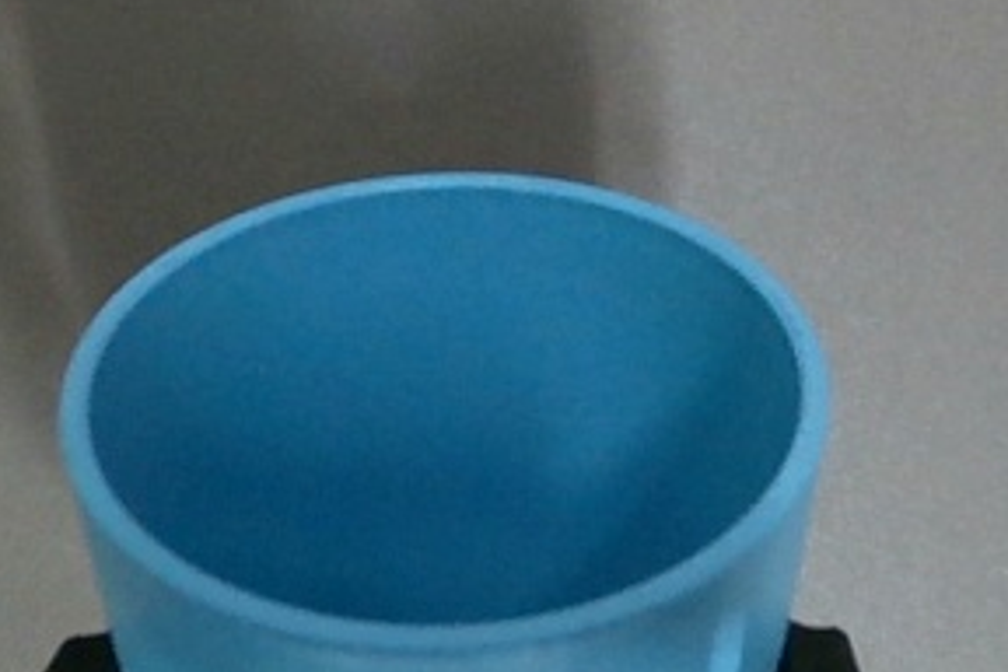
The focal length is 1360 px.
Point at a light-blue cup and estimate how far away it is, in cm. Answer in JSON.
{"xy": [442, 460], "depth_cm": 17.9}
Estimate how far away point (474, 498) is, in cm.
18.2
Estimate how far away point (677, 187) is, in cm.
20.1
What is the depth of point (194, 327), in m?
0.155
